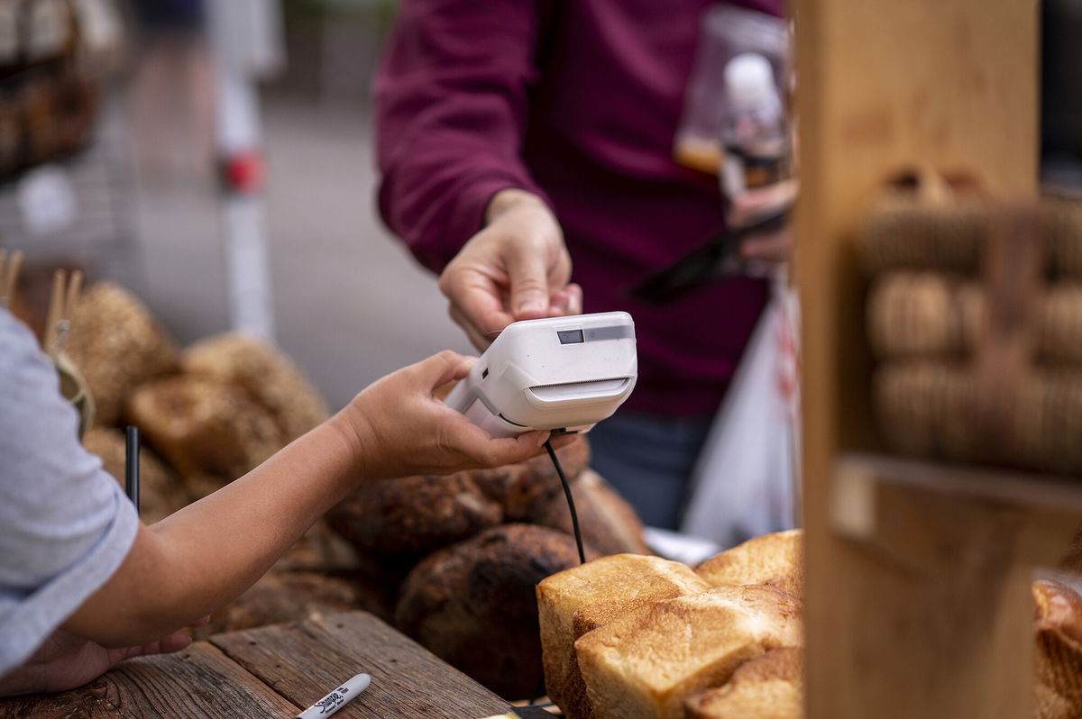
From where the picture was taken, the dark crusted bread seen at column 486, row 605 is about 93.7 cm away.
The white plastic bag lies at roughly 131.4 cm from the camera.
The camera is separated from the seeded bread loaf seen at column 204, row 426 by 145.5 cm.
